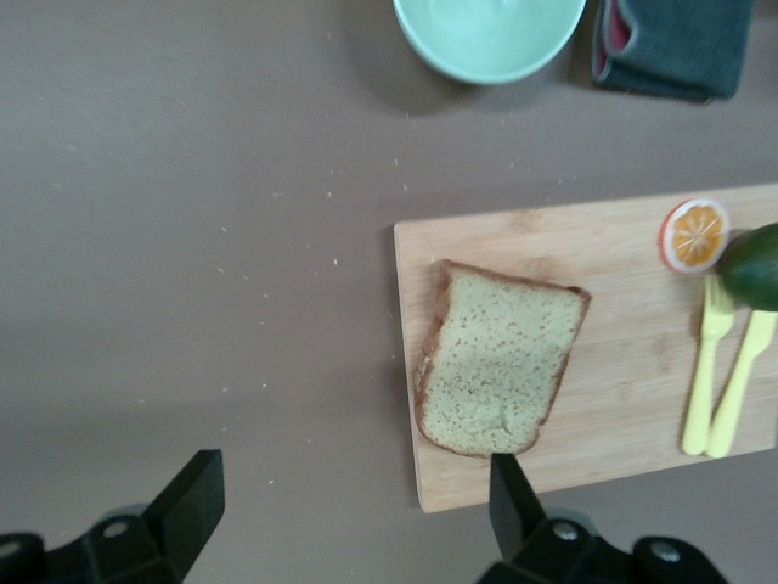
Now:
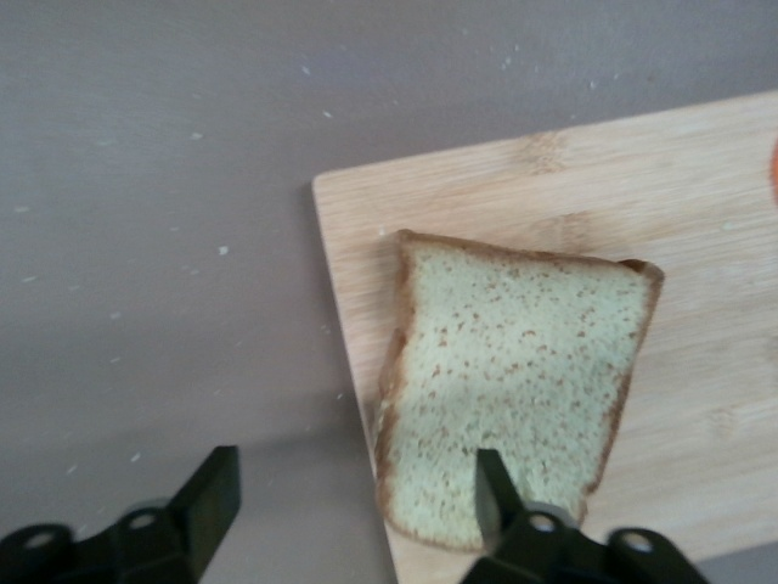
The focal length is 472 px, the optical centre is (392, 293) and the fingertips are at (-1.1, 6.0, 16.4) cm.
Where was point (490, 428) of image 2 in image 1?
[486, 379]
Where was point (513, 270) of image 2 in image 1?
[506, 287]
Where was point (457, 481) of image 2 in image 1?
[464, 409]
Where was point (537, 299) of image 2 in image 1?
[519, 305]
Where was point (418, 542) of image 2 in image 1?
[437, 447]
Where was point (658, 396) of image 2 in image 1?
[586, 371]
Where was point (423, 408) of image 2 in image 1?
[448, 363]
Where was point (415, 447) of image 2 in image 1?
[441, 386]
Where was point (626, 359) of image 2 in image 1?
[567, 344]
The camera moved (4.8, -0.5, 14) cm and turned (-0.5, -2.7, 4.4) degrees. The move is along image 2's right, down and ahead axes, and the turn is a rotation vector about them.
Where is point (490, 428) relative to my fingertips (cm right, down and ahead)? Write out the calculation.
In image 1: (486, 379)
Lens distortion: small
Corrected for the turn = (486, 379) rotated by (0.5, 2.7, -4.4) degrees = (515, 367)
Disparity in y = 367 - 428 = -61 px
Pixels from centre = 367 - 293 = 74 px
Depth = (focal length × move down - pixels from centre × move ahead) / disparity = (472 × (-0.5) - 74 × 14) / (-61) = (-236 - 1036) / (-61) = -1272 / (-61) = 20.9 cm
Right of the camera = (x - centre x) × depth / focal length = (490 - 392) × 20.9 / 472 = 4.3 cm
Down from the camera = (y - centre y) × depth / focal length = (428 - 293) × 20.9 / 472 = 6.0 cm
From the fingertips = (right, down, depth) - fingertips = (4.3, 6.0, 20.9) - (-1.1, 6.0, 16.4) = (5.4, 0.0, 4.5) cm
Would closing now pinch that exact spot? no
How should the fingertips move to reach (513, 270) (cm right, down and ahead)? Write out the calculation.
In image 1: (506, 287)
Lens distortion: small, but the parallax is too slight for a reliable depth
Depth ≈ 19.5 cm
Right of the camera = (x - centre x) × depth / focal length = (513 - 392) × 19.5 / 472 = 5.0 cm
Down from the camera = (y - centre y) × depth / focal length = (270 - 293) × 19.5 / 472 = -1.0 cm
From the fingertips = (right, down, depth) - fingertips = (5.0, -1.0, 19.5) - (-1.1, 6.0, 16.4) = (6.1, -7.0, 3.1) cm
Would closing now pinch that exact spot? no
